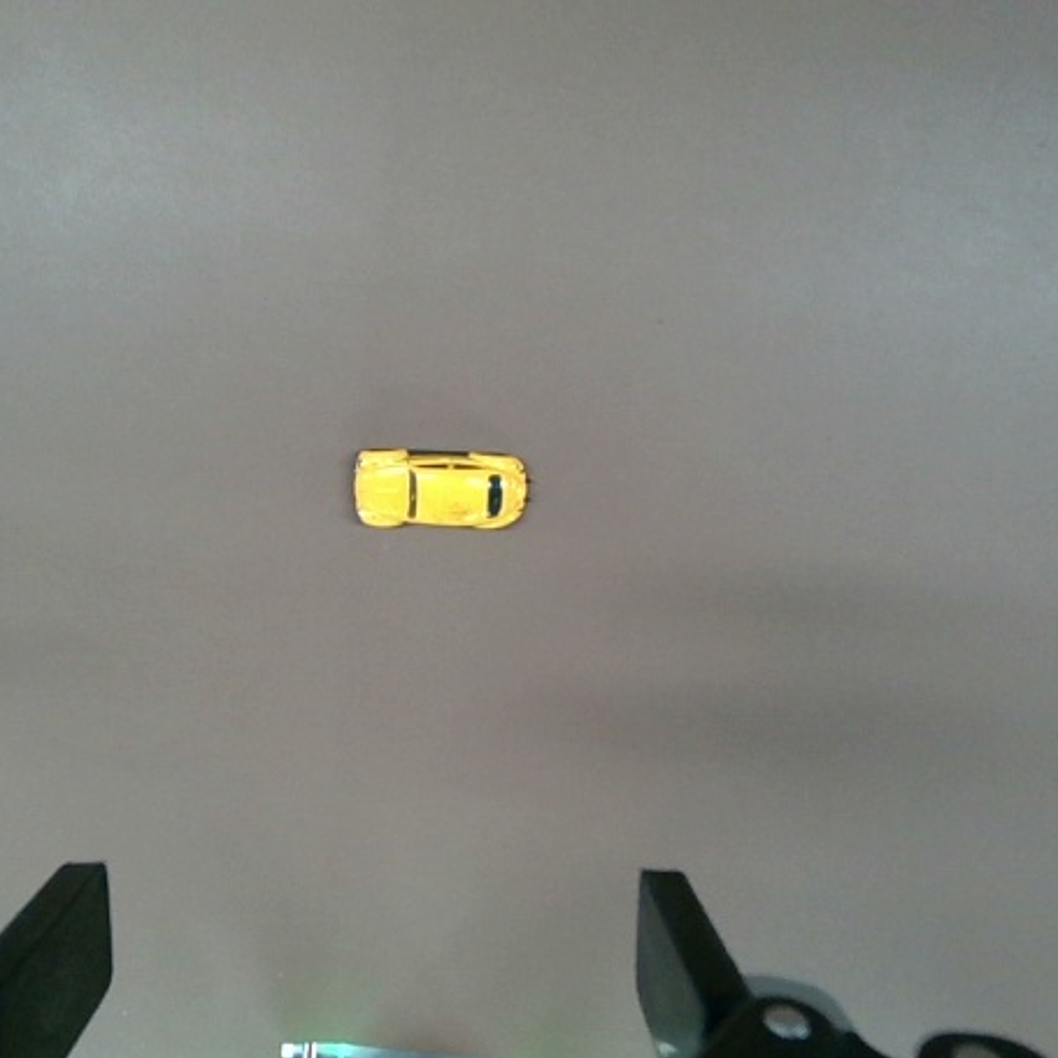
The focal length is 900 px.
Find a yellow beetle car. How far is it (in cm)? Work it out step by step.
Location: (401, 487)
Edge pixels: (354, 487), (526, 491)
Apparent span = √((526 - 354)² + (491 - 487)²) = 172 px
Real span ≈ 10.5 cm
Depth = focal length · real span / apparent span = 900 · 10.5 / 172 = 54.9 cm
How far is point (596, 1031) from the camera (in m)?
0.676
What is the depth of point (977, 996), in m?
0.660
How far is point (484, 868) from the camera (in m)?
0.642
